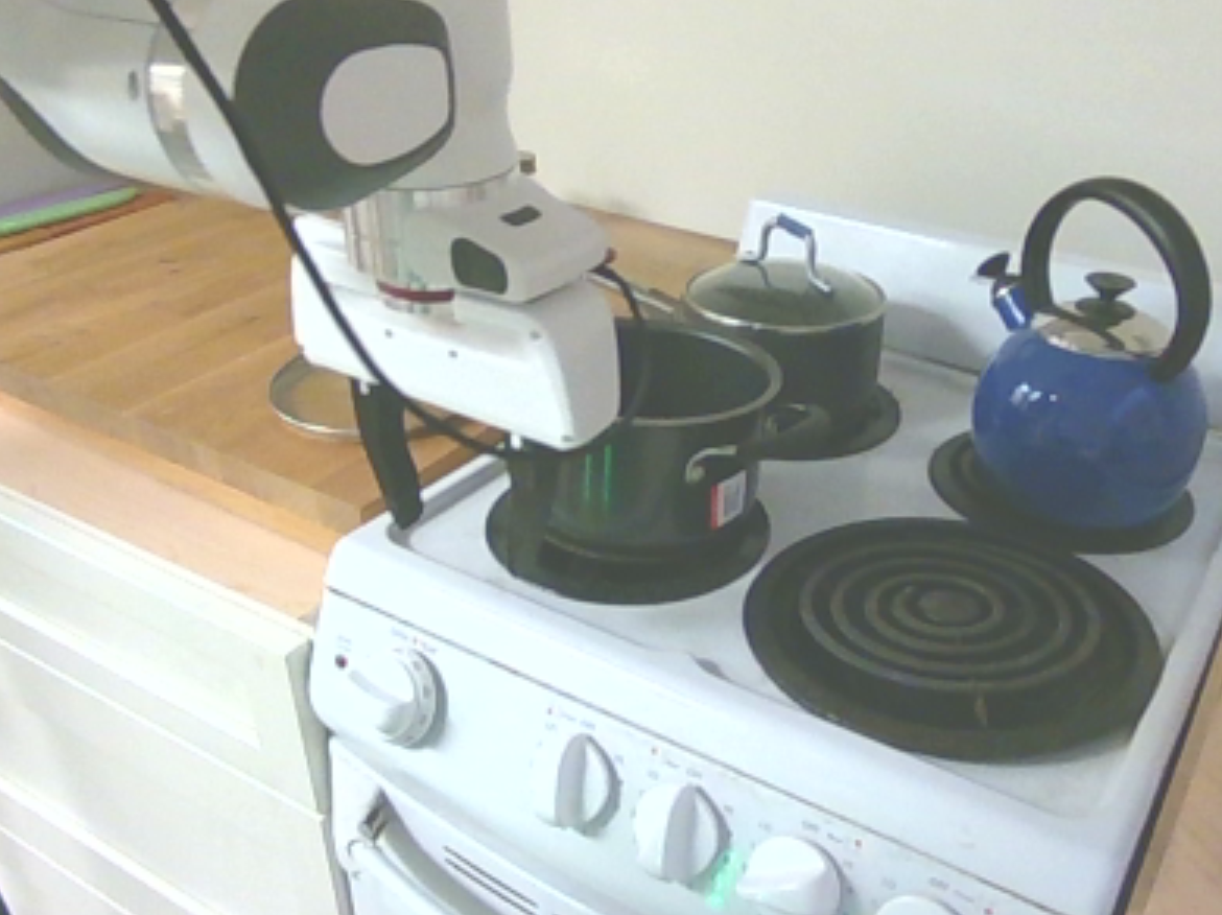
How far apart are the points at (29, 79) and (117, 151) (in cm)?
4.1
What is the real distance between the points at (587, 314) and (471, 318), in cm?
6.2
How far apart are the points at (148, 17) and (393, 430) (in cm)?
26.7
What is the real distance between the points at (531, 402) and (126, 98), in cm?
21.9
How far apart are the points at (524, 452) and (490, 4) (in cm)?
21.6
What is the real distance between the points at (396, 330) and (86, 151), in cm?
16.9
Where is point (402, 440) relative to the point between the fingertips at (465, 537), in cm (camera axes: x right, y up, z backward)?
-3.4, 5.5, 0.6
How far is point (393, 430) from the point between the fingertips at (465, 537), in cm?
7.3
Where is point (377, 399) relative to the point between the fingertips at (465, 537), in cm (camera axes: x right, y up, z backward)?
-4.4, 7.8, 2.3
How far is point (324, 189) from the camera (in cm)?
48.7
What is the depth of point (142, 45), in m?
0.478
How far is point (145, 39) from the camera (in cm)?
47.8
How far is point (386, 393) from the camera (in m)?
0.678
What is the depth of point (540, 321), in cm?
56.9
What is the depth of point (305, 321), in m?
0.678
